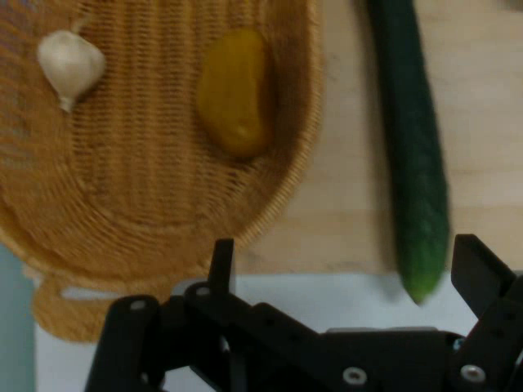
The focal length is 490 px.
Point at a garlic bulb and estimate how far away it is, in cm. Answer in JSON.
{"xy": [69, 63], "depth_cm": 38.0}
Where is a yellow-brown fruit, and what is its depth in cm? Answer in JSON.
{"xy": [234, 91], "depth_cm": 34.5}
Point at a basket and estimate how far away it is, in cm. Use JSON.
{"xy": [147, 220], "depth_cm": 38.6}
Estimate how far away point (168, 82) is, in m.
0.411
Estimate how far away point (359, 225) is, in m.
0.359
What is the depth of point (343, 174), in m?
0.369
